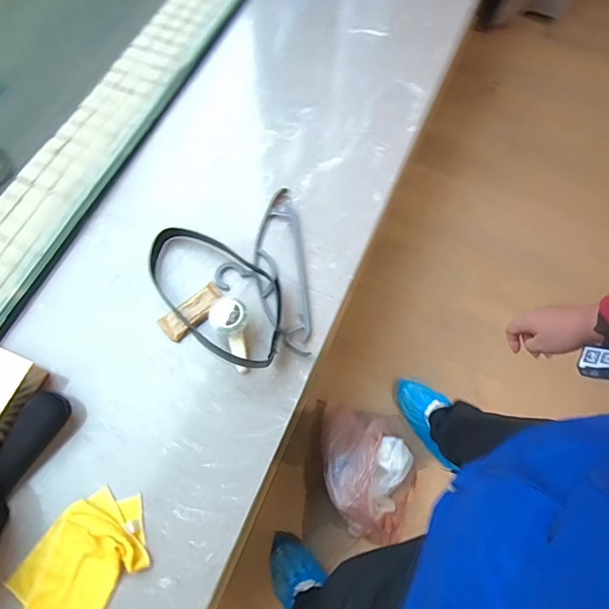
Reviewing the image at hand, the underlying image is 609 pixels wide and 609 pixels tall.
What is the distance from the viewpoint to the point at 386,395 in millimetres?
1237

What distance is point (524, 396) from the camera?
123.4 centimetres

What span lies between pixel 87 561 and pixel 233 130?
96.8 centimetres

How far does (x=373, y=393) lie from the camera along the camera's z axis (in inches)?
48.44

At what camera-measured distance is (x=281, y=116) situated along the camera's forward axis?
43.94 inches

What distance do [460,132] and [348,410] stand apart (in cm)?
109.3

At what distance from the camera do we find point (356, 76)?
1.18m

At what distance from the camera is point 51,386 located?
2.775 feet

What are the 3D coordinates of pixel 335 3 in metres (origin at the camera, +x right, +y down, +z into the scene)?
(0.095, -0.924, 1.341)

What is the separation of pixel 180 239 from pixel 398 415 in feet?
2.44

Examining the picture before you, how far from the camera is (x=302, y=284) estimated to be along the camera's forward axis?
95.6 cm

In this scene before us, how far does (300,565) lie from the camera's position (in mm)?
1015

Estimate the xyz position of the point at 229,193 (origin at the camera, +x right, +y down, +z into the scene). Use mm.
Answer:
(-184, -272, 1068)

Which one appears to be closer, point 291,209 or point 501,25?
point 291,209

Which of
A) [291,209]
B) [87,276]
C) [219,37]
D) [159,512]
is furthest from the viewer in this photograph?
[219,37]

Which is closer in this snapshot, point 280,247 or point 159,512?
point 159,512

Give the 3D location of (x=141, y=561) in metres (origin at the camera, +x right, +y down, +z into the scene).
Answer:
(-0.279, 0.440, 0.749)

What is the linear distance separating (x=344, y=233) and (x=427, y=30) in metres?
0.71

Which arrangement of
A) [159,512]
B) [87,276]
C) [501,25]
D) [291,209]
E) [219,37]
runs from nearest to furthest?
1. [159,512]
2. [87,276]
3. [291,209]
4. [219,37]
5. [501,25]

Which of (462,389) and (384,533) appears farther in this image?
(462,389)

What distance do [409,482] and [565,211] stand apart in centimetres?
109.0

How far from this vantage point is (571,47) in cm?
172.5

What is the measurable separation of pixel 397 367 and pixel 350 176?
21.91 inches
